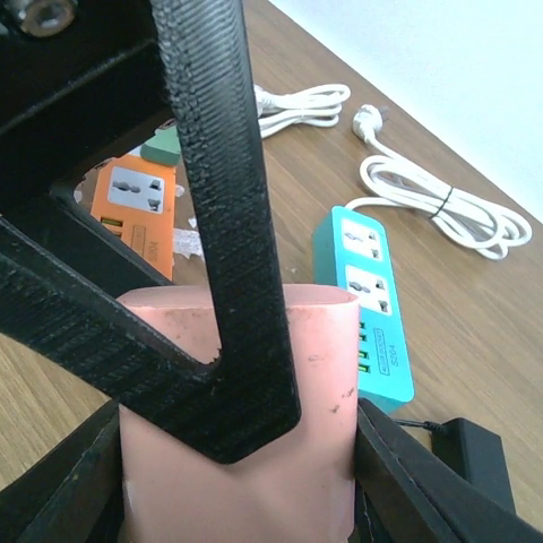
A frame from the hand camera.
**Does the pink block @ (289, 492) fall short of being as close to the camera as the orange power strip @ (134, 204)?
a: yes
b: no**
b

**Suppose both were swapped for identical balls at the same spots. Which ball would appear larger, the teal power strip @ (352, 257) or the pink block @ (289, 492)?
a: the teal power strip
b: the pink block**
b

**If a loop walks image rows from top to bottom, which of the teal power strip @ (352, 257) or the pink block @ (289, 492) does it hit last?
a: the pink block
b: the teal power strip**
a

**Scanning the image like a line of English text, which would you come to first, the orange power strip @ (134, 204) or the pink block @ (289, 492)?
a: the pink block
b: the orange power strip**
b

**From the camera's viewpoint, would 'go left of the orange power strip @ (134, 204)' be a good hint for finding the teal power strip @ (352, 257)?
a: no
b: yes**
a

